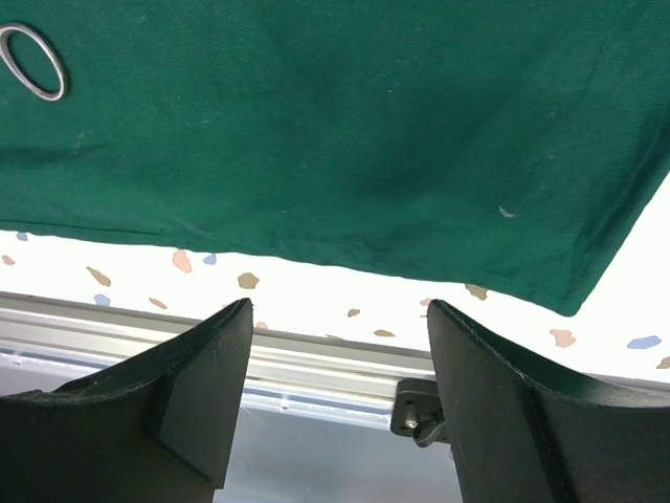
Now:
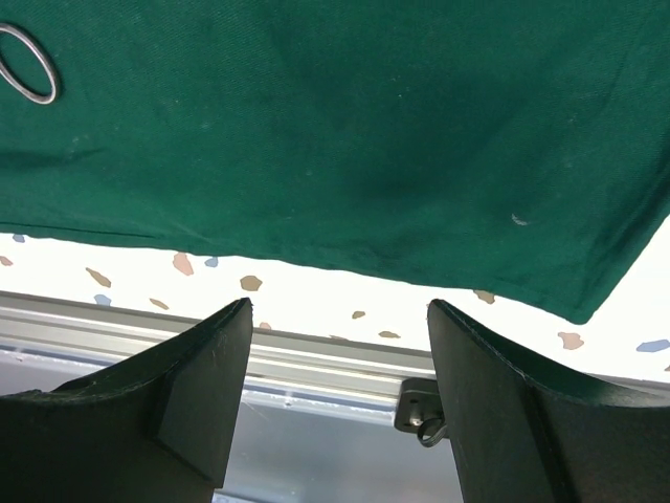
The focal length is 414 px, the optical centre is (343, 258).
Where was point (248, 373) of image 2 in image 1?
[247, 375]
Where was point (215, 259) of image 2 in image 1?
[213, 256]
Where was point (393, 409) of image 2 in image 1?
[389, 412]
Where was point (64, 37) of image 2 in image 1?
[74, 36]
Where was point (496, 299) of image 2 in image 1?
[488, 294]
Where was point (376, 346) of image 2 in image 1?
[372, 346]
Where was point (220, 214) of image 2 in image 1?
[218, 209]
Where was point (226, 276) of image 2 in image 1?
[224, 273]
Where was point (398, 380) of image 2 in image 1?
[394, 382]
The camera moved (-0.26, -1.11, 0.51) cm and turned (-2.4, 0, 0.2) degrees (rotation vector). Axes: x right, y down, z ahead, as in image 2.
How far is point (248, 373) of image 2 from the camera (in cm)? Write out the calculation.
In image 1: (247, 375)
Lens distortion: small
Corrected for the turn = (247, 375) rotated by (2.4, 0, -0.2) degrees = (248, 357)
Shift in y = 357 − 373 = -16 px
Pixels from centre = 357 − 258 = 99 px
Depth = (focal length × move down − pixels from centre × move ahead) ÷ shift = (414 × (-1.11) − 99 × 0.51) ÷ (-16) = (-459.54 − 50.49) ÷ (-16) = -510.03 ÷ (-16) = 31.9 cm
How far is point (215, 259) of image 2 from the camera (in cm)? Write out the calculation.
In image 1: (213, 256)
Lens distortion: small
Corrected for the turn = (213, 256) rotated by (2.4, 0, -0.2) degrees = (213, 239)
Shift in y = 239 − 259 = -20 px
Pixels from centre = 239 − 258 = -19 px
Depth = (focal length × move down − pixels from centre × move ahead) ÷ shift = (414 × (-1.11) − (-19) × 0.51) ÷ (-20) = (-459.54 − (-9.69)) ÷ (-20) = -449.85 ÷ (-20) = 22.5 cm
